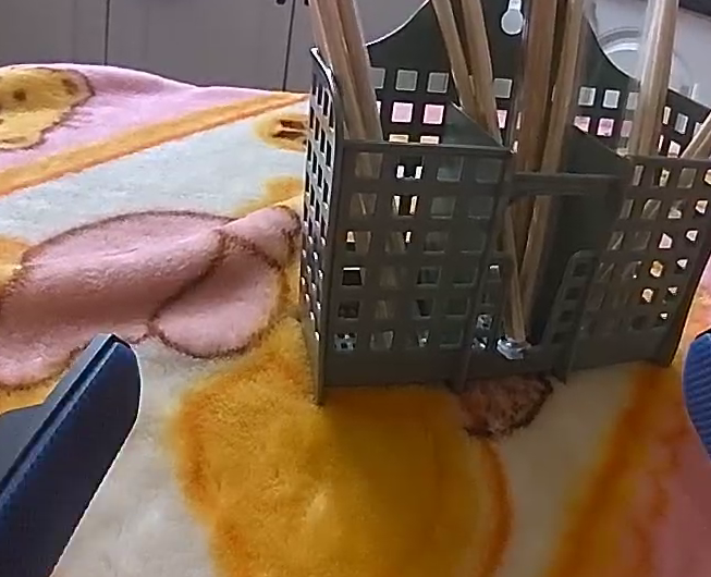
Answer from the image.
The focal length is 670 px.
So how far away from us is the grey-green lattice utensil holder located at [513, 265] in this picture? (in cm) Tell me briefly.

Maybe 25.4 cm.

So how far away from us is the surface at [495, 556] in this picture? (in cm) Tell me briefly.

Maybe 20.3 cm.

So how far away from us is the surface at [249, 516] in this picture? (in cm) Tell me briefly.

Maybe 20.9 cm.

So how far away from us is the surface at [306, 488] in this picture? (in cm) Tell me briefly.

Maybe 22.3 cm.

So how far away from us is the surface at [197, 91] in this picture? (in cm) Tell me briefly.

Maybe 58.6 cm.

